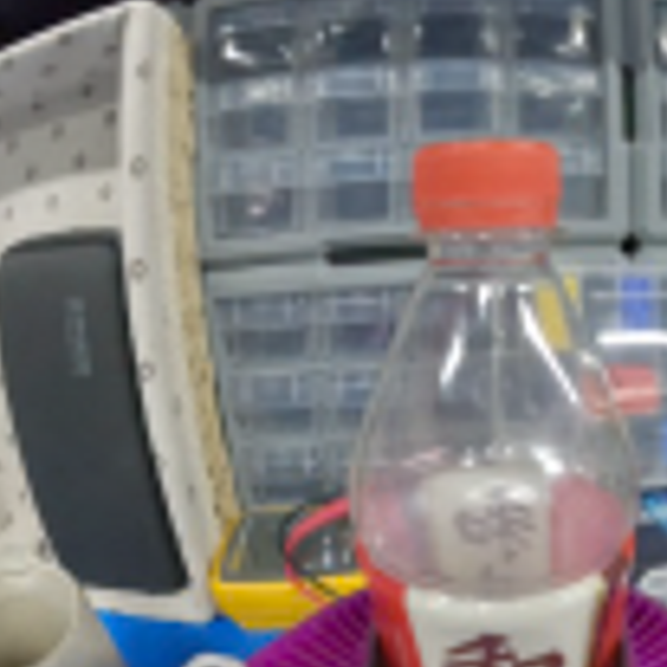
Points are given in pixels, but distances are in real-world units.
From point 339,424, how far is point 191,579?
181 millimetres

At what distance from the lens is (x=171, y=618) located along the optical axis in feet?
1.331

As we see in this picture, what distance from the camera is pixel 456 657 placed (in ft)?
0.293

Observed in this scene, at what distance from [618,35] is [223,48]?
31.8 centimetres

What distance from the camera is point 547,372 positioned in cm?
8.7

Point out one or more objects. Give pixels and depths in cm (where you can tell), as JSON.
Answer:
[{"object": "bottle stand grey drawer cabinets", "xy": [385, 126], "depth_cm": 41.7}, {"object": "clear plastic water bottle", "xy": [495, 482]}]

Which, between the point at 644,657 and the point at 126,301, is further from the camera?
the point at 126,301

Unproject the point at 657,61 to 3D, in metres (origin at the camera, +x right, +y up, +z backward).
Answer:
(0.242, 0.226, -0.361)

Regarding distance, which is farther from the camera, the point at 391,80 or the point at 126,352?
the point at 391,80

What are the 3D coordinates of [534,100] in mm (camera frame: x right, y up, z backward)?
(144, 183, -391)

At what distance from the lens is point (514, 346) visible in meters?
0.088

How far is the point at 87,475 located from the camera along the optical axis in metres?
0.390

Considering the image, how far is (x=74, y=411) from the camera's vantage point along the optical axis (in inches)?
14.89

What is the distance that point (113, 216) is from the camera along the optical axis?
44.0 cm

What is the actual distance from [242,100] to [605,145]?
29.0 centimetres

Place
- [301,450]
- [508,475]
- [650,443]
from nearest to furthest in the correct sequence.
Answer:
[508,475]
[650,443]
[301,450]

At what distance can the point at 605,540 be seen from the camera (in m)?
0.082

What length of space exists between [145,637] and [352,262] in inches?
13.49
